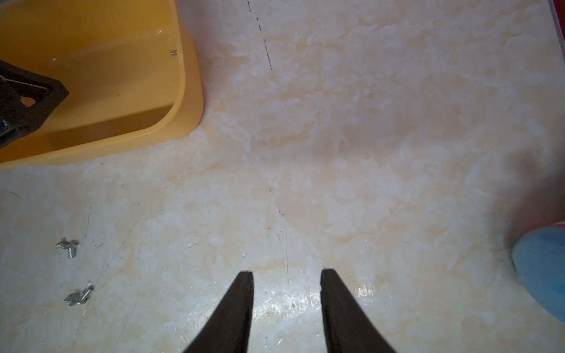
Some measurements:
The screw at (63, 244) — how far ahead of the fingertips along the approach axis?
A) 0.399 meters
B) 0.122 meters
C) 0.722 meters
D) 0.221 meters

B)

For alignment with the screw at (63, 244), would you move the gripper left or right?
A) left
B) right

A)

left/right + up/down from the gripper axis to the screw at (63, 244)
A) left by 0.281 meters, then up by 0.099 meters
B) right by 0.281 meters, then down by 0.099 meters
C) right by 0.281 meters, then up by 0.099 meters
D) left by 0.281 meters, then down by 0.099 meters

D)

